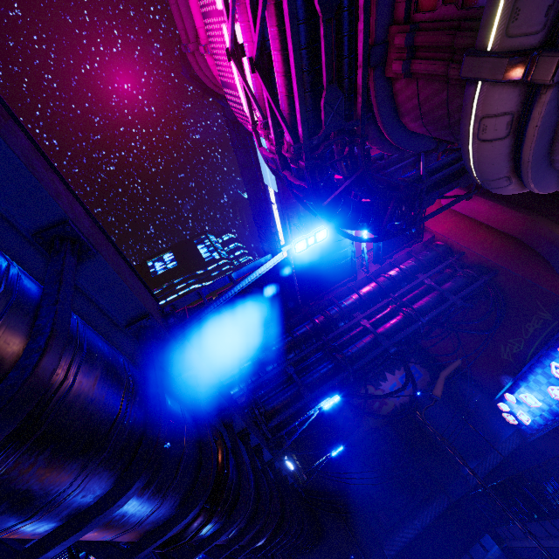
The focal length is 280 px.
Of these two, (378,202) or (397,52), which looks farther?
(378,202)

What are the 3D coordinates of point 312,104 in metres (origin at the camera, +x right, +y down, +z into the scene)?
(0.97, -5.17, 8.26)

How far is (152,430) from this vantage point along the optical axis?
2811mm

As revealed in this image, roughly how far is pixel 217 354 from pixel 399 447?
1726 cm

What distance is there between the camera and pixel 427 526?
19.6 meters

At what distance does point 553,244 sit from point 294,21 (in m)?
16.5

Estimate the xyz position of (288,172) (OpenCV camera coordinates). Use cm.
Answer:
(34, -402, 1050)

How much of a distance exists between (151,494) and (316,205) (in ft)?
29.2

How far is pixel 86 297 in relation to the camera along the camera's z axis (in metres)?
3.29

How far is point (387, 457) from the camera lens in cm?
2164

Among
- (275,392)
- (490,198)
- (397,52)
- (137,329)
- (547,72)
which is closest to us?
(137,329)

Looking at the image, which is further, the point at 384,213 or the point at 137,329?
the point at 384,213

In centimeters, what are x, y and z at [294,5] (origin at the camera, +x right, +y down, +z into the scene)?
(34, -612, 625)

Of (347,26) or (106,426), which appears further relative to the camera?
(347,26)

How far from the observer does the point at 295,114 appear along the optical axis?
844cm

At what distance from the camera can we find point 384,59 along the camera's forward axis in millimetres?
8289

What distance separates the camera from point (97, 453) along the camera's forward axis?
2.40m

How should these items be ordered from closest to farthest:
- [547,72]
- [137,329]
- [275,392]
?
[137,329]
[547,72]
[275,392]

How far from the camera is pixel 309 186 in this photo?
30.6ft

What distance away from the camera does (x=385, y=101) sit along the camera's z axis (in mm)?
9195

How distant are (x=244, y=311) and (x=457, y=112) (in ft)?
39.2

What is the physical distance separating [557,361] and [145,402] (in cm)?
2118

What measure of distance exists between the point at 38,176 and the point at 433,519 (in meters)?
27.9
